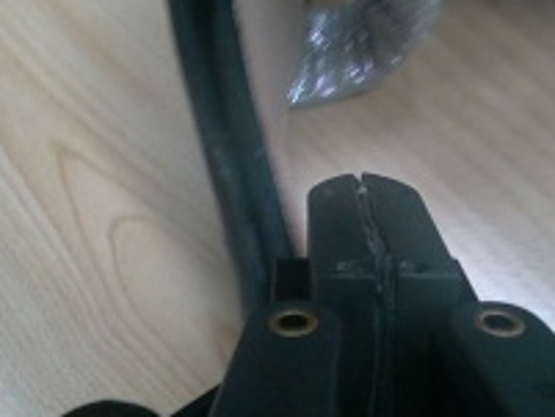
Work out how far the sparkly silver strap seen at (374, 12) is from pixel (445, 167). Tell me briefly.
Answer:
The estimated distance from pixel (445, 167) to the sparkly silver strap seen at (374, 12) is 0.050 m.
Work out how far pixel (23, 12) is from pixel (42, 247). Tell me briefly.
Answer:
The estimated distance from pixel (42, 247) to pixel (23, 12) is 0.081 m.
Work out how far pixel (37, 175) is from pixel (440, 191). Tell me briefly.
Answer:
The estimated distance from pixel (440, 191) to pixel (37, 175) is 0.119 m.
Work out how far pixel (407, 194) is from pixel (9, 266). Tell me briefly.
Answer:
The estimated distance from pixel (9, 266) to pixel (407, 194) is 0.118 m.
please estimate depth for the sparkly silver strap seen at (374, 12)
Tell me briefly.
Answer:
The z-distance from the camera to the sparkly silver strap seen at (374, 12) is 0.171 m.
How far back from the lens is pixel (42, 247)? Tell me briefly.
Answer:
Pixel (42, 247) lies at roughly 0.174 m from the camera.
From the camera's point of view, is pixel (407, 194) or pixel (9, 266) farther away? Tell me briefly.
Answer:
Seen from the camera, of pixel (9, 266) and pixel (407, 194) the further one is pixel (9, 266).
